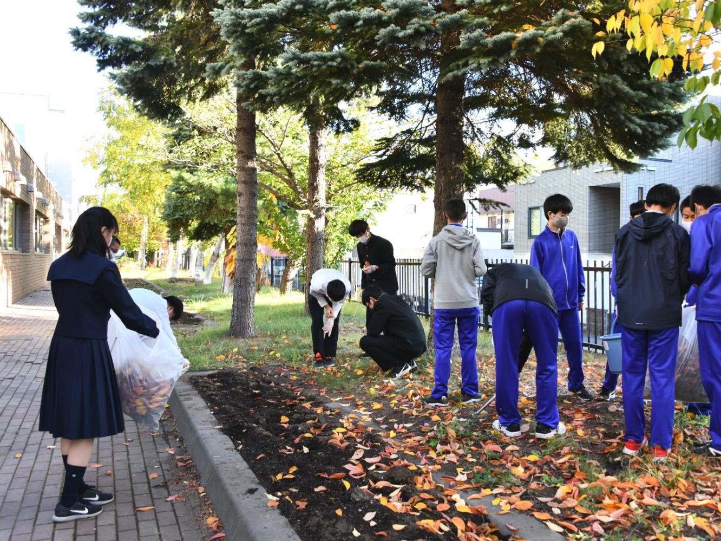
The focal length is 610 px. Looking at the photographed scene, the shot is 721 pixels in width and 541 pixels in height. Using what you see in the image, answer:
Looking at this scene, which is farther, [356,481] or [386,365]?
[386,365]

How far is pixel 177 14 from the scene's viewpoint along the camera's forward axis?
1061 cm

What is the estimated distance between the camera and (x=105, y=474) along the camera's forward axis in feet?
15.1

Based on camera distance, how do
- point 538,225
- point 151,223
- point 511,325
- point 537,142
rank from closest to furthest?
point 511,325
point 537,142
point 538,225
point 151,223

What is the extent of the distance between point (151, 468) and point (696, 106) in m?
4.43

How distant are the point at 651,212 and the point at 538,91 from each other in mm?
4331

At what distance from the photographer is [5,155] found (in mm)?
17567

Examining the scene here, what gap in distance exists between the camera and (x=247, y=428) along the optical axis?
5.04 metres

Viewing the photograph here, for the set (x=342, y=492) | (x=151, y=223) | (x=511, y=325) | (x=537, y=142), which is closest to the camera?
(x=342, y=492)

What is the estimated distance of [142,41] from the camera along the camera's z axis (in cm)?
942

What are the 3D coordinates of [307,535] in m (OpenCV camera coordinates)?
(-0.27, 1.38, 3.18)

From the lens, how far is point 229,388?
649cm

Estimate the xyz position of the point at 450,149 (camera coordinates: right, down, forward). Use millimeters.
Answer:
(1103, -1486, 7516)

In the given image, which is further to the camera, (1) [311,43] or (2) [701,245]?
(1) [311,43]

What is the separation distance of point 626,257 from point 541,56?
10.4ft

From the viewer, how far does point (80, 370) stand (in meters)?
3.73

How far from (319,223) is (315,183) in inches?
32.6

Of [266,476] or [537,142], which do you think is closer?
[266,476]

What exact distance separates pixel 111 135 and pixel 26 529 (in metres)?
33.4

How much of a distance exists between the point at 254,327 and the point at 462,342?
5787 millimetres

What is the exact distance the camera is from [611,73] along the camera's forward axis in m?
6.44

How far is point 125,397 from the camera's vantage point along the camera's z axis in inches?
166

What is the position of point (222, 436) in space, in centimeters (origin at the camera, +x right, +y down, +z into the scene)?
(-108, 130, 477)
